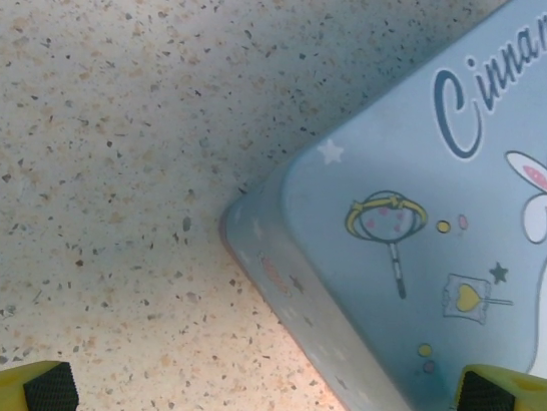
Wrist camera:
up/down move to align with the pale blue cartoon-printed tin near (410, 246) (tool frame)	up: 2.9 cm
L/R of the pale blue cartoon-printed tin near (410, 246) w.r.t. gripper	right
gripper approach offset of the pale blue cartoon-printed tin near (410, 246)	1.6 cm
